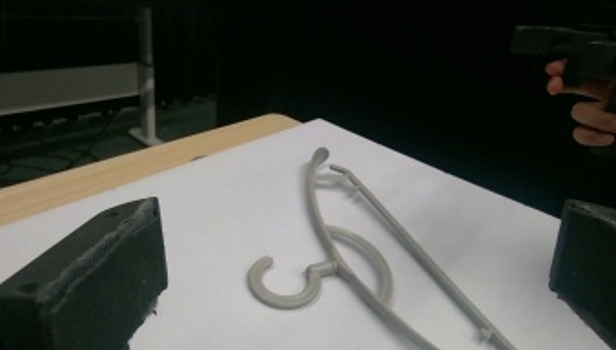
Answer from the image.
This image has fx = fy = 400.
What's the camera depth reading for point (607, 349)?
35.4cm
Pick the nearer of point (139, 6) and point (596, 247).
Point (596, 247)
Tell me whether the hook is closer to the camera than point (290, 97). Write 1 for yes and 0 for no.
1
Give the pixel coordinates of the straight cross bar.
(429, 263)
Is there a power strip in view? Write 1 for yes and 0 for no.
0
